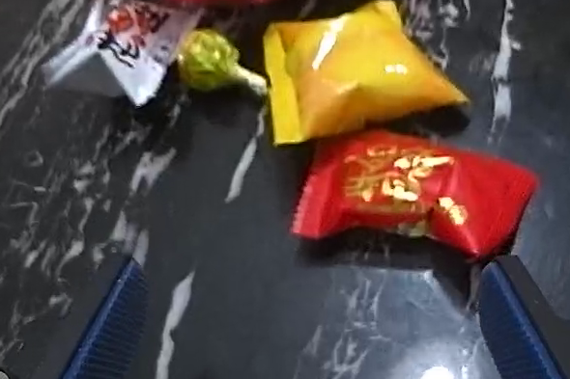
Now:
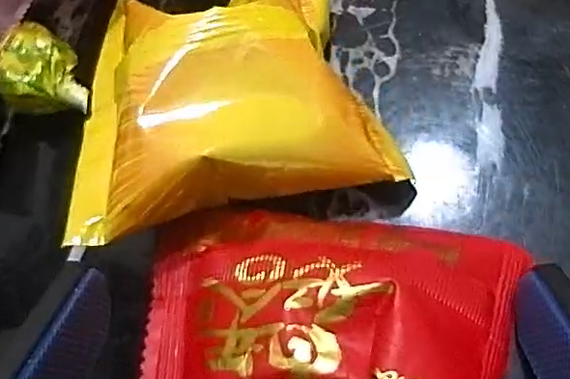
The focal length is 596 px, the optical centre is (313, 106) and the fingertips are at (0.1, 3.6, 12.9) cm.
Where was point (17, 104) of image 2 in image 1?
[197, 80]
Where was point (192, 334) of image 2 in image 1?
[335, 183]
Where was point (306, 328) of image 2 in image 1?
[404, 176]
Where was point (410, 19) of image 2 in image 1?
[454, 39]
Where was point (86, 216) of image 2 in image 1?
[287, 129]
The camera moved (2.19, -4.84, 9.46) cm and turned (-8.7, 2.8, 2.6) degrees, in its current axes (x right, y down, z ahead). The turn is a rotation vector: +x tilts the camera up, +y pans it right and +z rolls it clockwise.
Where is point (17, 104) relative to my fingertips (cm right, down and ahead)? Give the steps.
Same point in image 1: (197, 80)
Lens distortion: too large to triangulate
Estimated depth ~ 15.6 cm
Right of the camera ~ -8.5 cm
Down from the camera ~ 0.0 cm
From the fingertips = (right, down, depth) - fingertips = (-8.5, 0.0, 15.6) - (0.1, 3.6, 12.9) = (-8.6, -3.6, 2.7) cm
Between the fingers? no
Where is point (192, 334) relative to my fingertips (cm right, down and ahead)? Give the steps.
Same point in image 1: (335, 183)
Lens distortion: large, but it mostly cancels out here
With the camera's turn undone = (335, 183) rotated by (8.7, -2.8, -2.6) degrees = (307, 92)
Parallax in y = 92 - 334 = -242 px
Pixels from centre = 92 - 106 = -14 px
Depth = (focal length * move down - pixels from centre * move ahead) / parallax = (596 * (-4.84) - (-14) * 9.46) / (-242) = (-2884.64 - (-132.44)) / (-242) = -2752.2 / (-242) = 11.4 cm
Right of the camera ~ -2.5 cm
Down from the camera ~ 4.7 cm
From the fingertips = (right, down, depth) - fingertips = (-2.5, 4.7, 11.4) - (0.1, 3.6, 12.9) = (-2.6, 1.1, -1.5) cm
Between the fingers? maybe
